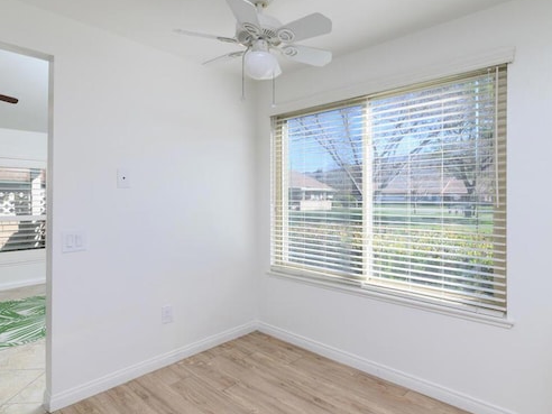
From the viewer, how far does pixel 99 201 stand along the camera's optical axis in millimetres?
2254

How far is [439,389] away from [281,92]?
259 centimetres

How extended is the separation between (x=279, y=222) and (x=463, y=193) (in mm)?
1605

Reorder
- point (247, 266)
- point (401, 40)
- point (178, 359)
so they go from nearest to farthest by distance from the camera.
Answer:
point (401, 40) → point (178, 359) → point (247, 266)

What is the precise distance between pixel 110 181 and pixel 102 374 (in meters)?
1.31

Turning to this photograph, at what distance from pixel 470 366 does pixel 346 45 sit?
227 cm

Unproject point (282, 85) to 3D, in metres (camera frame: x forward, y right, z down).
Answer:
(2.98, 0.06, -1.11)

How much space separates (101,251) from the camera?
228 centimetres

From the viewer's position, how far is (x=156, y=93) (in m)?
2.52

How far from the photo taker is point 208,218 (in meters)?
2.88

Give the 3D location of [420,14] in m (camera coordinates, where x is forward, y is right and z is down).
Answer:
(1.91, 0.87, -1.17)

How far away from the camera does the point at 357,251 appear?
2567 millimetres

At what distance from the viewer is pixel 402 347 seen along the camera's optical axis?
227 centimetres

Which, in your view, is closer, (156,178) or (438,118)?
(438,118)

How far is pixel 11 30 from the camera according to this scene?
6.20 ft

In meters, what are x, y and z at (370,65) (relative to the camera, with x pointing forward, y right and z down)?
(2.37, 0.70, -1.05)

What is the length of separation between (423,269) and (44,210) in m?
6.00

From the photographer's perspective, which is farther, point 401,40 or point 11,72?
point 11,72

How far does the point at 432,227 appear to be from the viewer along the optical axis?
2.14 m

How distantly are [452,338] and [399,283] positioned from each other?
45 centimetres

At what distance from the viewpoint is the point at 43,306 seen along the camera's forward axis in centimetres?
431

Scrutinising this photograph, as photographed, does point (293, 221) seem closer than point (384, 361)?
No

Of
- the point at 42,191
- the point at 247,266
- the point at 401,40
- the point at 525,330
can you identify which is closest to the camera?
the point at 525,330
